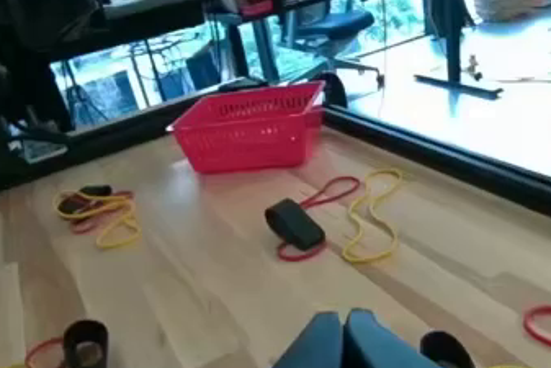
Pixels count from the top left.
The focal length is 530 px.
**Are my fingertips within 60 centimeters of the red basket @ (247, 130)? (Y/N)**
Y.

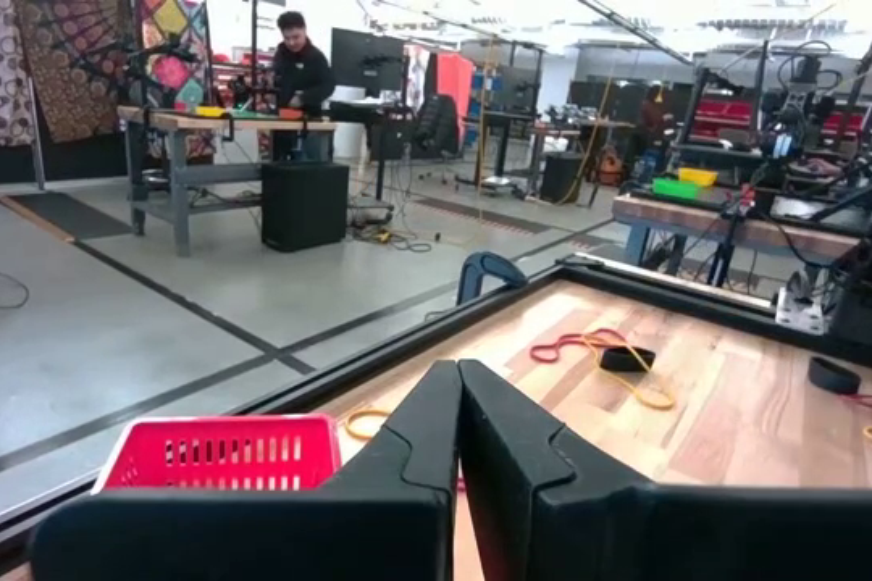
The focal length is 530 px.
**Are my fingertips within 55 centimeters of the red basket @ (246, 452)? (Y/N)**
Y.

